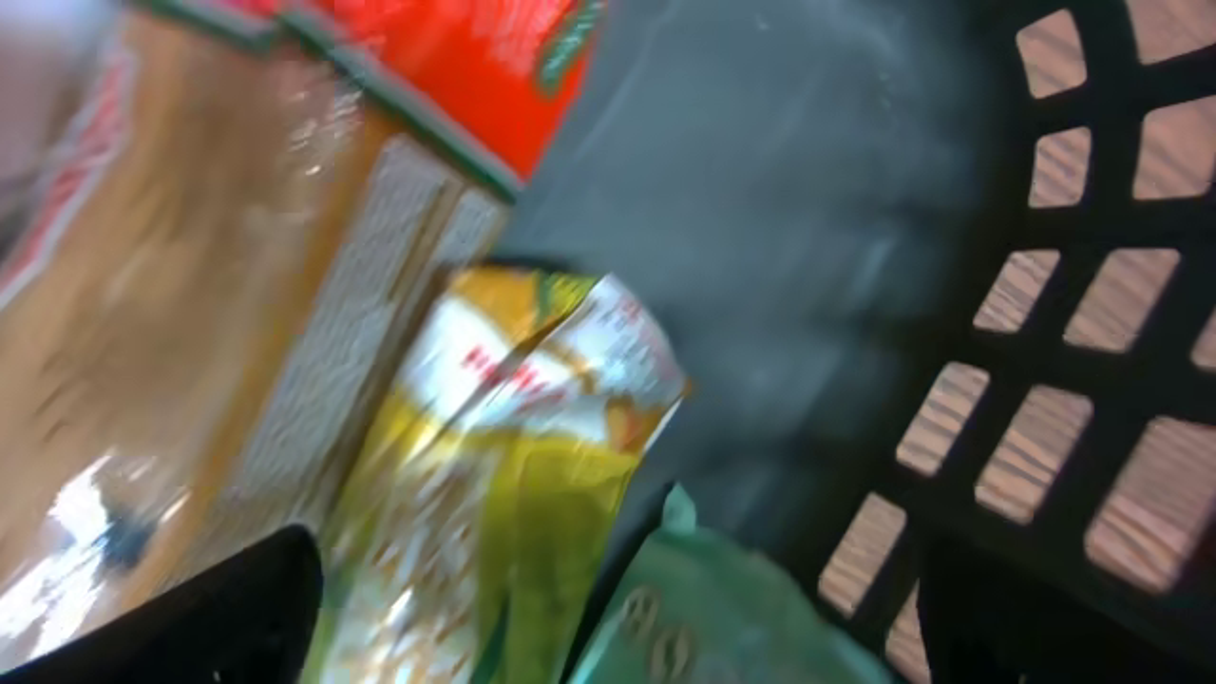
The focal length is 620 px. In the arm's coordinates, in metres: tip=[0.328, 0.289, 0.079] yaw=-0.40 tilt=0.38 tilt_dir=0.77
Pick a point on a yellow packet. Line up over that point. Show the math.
Yellow packet: pixel (512, 456)
Spot straight below the gripper: (582, 495)
Error right in the image ≈ -0.014 m
Error up in the image ≈ 0.009 m
Image right, in the arm's axes = (cos(yaw), sin(yaw)) = (cos(-0.40), sin(-0.40)) = (0.921, -0.389)
Image up, in the arm's axes = (-sin(yaw), cos(yaw)) = (0.389, 0.921)
Move = error right × image right + error up × image up = -0.014 × (0.921, -0.389) + 0.009 × (0.389, 0.921) = (-0.009, 0.014) m
Goal = tip + move = (0.328, 0.289) + (-0.009, 0.014) = (0.319, 0.303) m
Distance to move = √((-0.009)² + 0.014²) = 0.017 m
Lined up before the move (within 0.02 m)? 0.017 < 0.02, so yes
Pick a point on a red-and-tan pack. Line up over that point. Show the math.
Red-and-tan pack: pixel (247, 285)
Spot straight below the gripper: (582, 495)
Error right in the image ≈ -0.058 m
Error up in the image ≈ 0.042 m
Image right, in the arm's axes = (cos(yaw), sin(yaw)) = (cos(-0.40), sin(-0.40)) = (0.921, -0.389)
Image up, in the arm's axes = (-sin(yaw), cos(yaw)) = (0.389, 0.921)
Move = error right × image right + error up × image up = -0.058 × (0.921, -0.389) + 0.042 × (0.389, 0.921) = (-0.037, 0.061) m
Goal = tip + move = (0.328, 0.289) + (-0.037, 0.061) = (0.291, 0.350) m
Distance to move = √((-0.037)² + 0.061²) = 0.071 m
Lined up before the move (within 0.02 m)? 0.071 ≥ 0.02, so no
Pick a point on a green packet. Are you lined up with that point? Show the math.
Green packet: pixel (762, 608)
Spot straight below the gripper: (582, 495)
Error right in the image ≈ 0.040 m
Error up in the image ≈ -0.028 m
Image right, in the arm's axes = (cos(yaw), sin(yaw)) = (cos(-0.40), sin(-0.40)) = (0.921, -0.389)
Image up, in the arm's axes = (-sin(yaw), cos(yaw)) = (0.389, 0.921)
Move = error right × image right + error up × image up = 0.040 × (0.921, -0.389) + (-0.028) × (0.389, 0.921) = (0.026, -0.041) m
Goal = tip + move = (0.328, 0.289) + (0.026, -0.041) = (0.354, 0.248) m
Distance to move = √(0.026² + (-0.041)²) = 0.049 m
Lined up (within 0.02 m)? 0.049 ≥ 0.02, so no
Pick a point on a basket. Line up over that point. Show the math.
Basket: pixel (1064, 361)
Spot straight below the gripper: (582, 495)
Error right in the image ≈ 0.096 m
Error up in the image ≈ 0.027 m
Image right, in the arm's axes = (cos(yaw), sin(yaw)) = (cos(-0.40), sin(-0.40)) = (0.921, -0.389)
Image up, in the arm's axes = (-sin(yaw), cos(yaw)) = (0.389, 0.921)
Move = error right × image right + error up × image up = 0.096 × (0.921, -0.389) + 0.027 × (0.389, 0.921) = (0.099, -0.012) m
Goal = tip + move = (0.328, 0.289) + (0.099, -0.012) = (0.427, 0.277) m
Distance to move = √(0.099² + (-0.012)²) = 0.100 m
Lined up before the move (within 0.02 m)? 0.100 ≥ 0.02, so no
